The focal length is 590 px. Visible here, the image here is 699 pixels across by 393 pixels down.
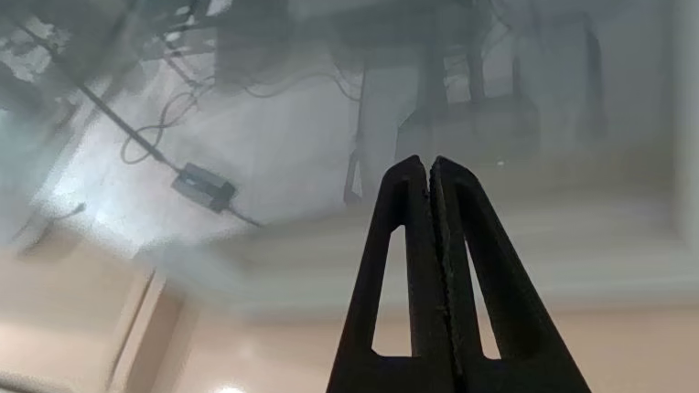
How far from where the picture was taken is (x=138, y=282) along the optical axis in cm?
50.5

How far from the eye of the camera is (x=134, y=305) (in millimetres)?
494

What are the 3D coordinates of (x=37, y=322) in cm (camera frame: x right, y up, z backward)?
(-30.2, -12.2, -59.0)

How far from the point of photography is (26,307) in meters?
0.609

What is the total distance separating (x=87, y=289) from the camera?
57.7cm

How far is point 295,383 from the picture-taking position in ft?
1.392

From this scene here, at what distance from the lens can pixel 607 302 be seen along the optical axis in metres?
0.357

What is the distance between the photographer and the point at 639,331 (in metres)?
0.339

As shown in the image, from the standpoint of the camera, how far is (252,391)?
437 mm

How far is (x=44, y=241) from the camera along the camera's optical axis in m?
0.647
